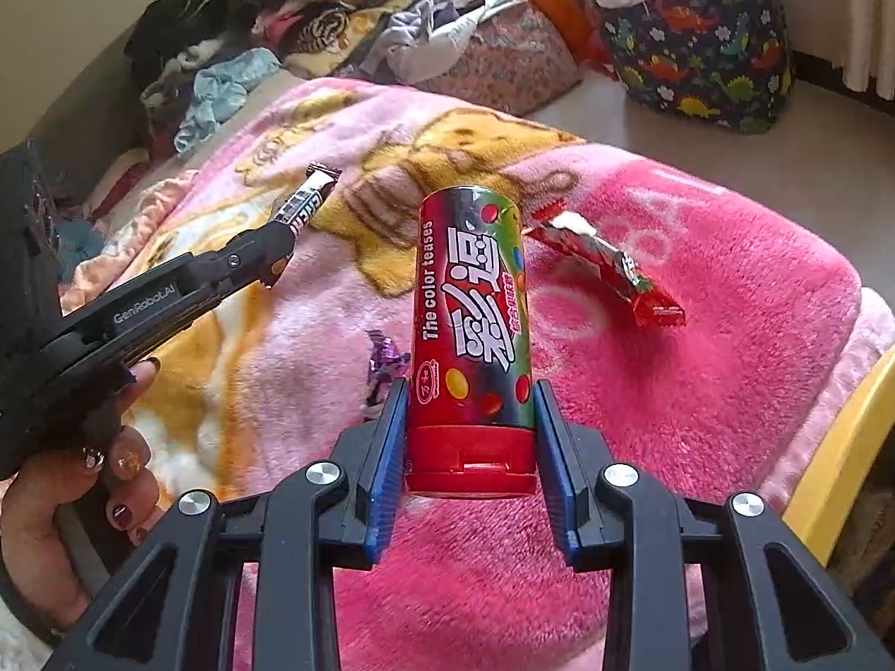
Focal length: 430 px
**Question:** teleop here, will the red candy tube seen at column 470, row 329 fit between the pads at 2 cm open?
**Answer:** no

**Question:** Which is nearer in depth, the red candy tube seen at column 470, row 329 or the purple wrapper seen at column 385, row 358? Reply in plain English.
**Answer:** I'd say the red candy tube.

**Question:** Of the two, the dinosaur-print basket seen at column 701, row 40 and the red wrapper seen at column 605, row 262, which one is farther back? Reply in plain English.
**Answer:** I'd go with the dinosaur-print basket.

